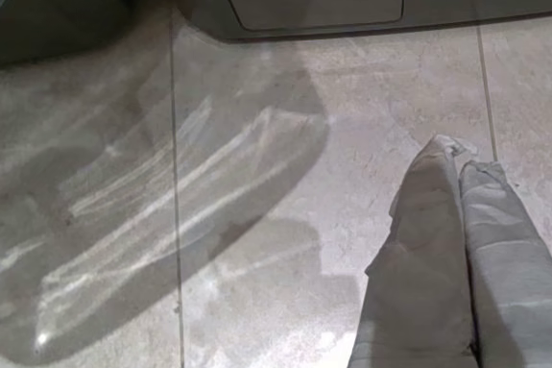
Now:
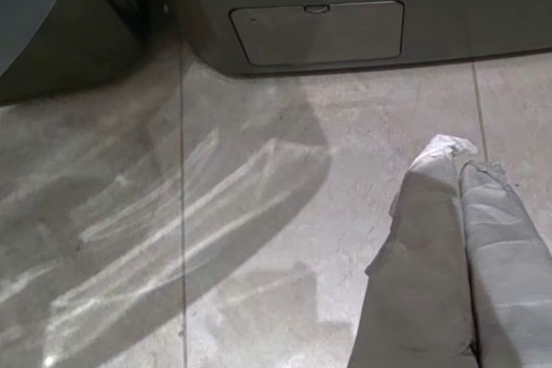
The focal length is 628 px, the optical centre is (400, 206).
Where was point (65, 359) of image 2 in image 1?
[59, 337]
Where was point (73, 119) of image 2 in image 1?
[59, 87]
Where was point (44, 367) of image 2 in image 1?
[37, 344]
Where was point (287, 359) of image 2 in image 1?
[286, 336]
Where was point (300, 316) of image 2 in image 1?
[298, 293]
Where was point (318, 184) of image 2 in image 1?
[316, 155]
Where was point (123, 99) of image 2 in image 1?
[111, 65]
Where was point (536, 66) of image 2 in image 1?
[544, 30]
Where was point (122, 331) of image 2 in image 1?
[116, 308]
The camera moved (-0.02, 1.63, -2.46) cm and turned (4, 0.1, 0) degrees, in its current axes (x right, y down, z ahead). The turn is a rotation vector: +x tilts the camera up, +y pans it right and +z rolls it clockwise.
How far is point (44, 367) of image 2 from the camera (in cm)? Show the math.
Match in image 1: (37, 344)
Lens distortion: small
Corrected for the turn = (37, 344) rotated by (-4, -0.1, 0) degrees = (29, 391)
Disparity in y = 391 - 367 = 24 px
Pixels from centre = 391 - 206 = 185 px
Depth = (focal length * move down - pixels from centre * move ahead) / disparity = (628 * 1.63 - 185 * (-2.46)) / 24 = (1023.64 - (-455.1)) / 24 = 1478.74 / 24 = 61.6 cm
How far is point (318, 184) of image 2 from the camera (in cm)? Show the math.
Match in image 1: (316, 155)
Lens distortion: small
Corrected for the turn = (316, 155) rotated by (-4, -0.1, 0) degrees = (315, 199)
Disparity in y = 199 - 184 = 15 px
Pixels from centre = 199 - 206 = -7 px
Depth = (focal length * move down - pixels from centre * move ahead) / disparity = (628 * 1.63 - (-7) * (-2.46)) / 15 = (1023.64 - 17.22) / 15 = 1006.42 / 15 = 67.1 cm
